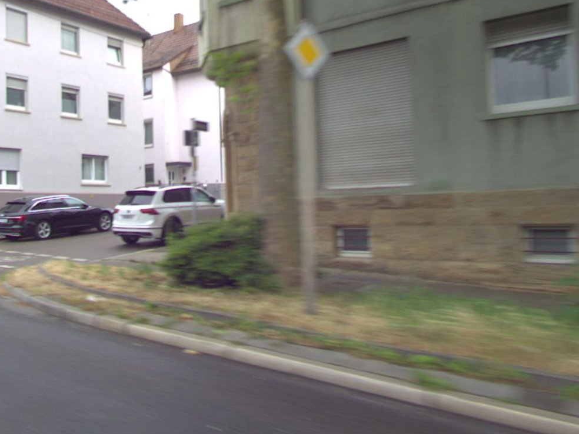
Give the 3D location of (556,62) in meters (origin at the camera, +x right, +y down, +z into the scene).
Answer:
(4.28, -2.49, 10.51)

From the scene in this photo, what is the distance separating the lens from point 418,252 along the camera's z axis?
11.1 meters

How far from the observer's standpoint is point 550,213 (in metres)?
10.2

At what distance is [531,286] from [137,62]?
22.9 meters

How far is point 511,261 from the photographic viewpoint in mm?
10465

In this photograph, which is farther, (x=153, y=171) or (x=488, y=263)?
(x=153, y=171)

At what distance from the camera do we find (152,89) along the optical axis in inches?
1371

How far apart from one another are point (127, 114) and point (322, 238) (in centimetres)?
2388

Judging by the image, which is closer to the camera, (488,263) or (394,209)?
(488,263)

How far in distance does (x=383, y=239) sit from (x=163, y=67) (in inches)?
1039

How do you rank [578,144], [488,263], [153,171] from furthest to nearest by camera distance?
[153,171]
[488,263]
[578,144]

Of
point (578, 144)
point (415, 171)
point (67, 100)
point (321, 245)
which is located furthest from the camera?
point (67, 100)

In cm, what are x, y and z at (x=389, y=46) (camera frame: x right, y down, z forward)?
(184, -317, 1156)

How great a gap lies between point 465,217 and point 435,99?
2062 millimetres

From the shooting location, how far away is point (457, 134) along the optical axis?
1084 cm

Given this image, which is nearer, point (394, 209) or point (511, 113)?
point (511, 113)

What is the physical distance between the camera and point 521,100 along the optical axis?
10.8m

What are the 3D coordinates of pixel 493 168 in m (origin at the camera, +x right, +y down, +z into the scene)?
(3.31, -0.81, 10.60)

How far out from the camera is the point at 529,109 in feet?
33.7

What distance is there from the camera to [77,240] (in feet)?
63.1

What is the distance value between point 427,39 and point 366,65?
122 centimetres

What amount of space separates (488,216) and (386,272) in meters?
2.00

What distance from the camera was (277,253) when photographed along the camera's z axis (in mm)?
6610
